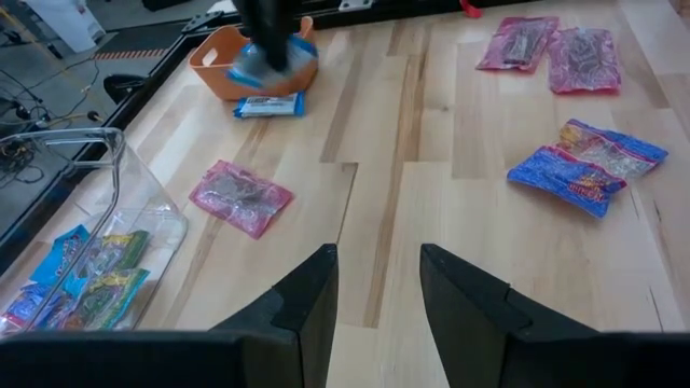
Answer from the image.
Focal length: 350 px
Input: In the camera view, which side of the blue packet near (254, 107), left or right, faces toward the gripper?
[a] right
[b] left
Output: a
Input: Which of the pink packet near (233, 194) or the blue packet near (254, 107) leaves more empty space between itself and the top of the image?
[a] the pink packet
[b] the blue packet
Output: a
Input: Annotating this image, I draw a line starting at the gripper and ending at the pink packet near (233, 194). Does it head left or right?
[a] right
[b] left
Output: b
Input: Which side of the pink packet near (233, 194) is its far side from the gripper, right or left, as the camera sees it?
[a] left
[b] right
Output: a
